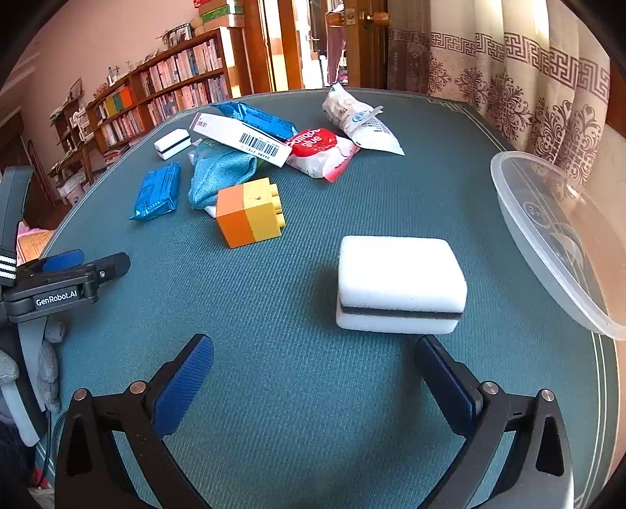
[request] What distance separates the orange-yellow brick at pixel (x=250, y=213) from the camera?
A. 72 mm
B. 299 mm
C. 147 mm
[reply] C
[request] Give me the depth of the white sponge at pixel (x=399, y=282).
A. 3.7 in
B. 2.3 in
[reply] A
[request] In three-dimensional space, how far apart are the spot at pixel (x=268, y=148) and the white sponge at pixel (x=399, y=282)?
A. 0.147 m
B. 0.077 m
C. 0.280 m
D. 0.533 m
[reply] A
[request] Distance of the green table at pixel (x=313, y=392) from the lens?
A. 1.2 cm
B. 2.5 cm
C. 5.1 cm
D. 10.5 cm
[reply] D
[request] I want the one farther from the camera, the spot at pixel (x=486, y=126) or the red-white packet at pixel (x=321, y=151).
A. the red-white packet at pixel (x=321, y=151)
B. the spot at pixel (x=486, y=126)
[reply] B
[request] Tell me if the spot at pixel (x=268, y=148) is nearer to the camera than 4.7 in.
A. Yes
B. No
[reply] B
